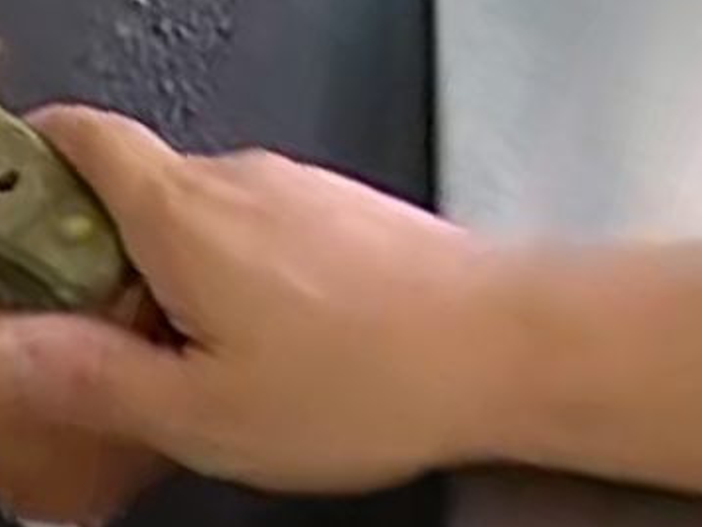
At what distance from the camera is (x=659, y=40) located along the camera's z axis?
1.516 feet

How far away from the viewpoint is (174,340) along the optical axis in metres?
0.351

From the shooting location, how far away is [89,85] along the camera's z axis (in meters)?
0.529

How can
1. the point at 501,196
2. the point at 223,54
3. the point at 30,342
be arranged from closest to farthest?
the point at 30,342
the point at 501,196
the point at 223,54

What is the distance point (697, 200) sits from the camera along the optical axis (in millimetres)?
447

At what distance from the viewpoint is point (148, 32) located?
555mm

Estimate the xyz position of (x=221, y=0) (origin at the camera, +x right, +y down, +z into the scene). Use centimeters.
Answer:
(-4.7, -9.5, 56.4)

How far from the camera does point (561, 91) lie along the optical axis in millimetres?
455

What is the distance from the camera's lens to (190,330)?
34.8 cm

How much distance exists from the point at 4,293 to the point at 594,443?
143 millimetres

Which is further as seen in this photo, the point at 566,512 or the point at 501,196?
the point at 501,196

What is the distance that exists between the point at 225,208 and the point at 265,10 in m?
0.215

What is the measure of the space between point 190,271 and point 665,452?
0.110 m

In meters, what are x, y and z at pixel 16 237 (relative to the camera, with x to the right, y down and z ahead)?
(-0.079, -0.006, 0.367)

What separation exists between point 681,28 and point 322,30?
0.125 metres

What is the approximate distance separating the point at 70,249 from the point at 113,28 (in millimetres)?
210

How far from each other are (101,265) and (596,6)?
18.7 cm

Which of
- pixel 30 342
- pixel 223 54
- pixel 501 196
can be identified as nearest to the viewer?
pixel 30 342

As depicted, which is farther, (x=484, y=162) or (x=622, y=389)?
(x=484, y=162)

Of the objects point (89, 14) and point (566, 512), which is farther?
point (89, 14)

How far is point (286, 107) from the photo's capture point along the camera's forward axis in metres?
0.515

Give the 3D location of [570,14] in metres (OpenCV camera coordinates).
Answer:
(0.065, -0.074, 0.475)

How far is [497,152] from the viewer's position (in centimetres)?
45.4
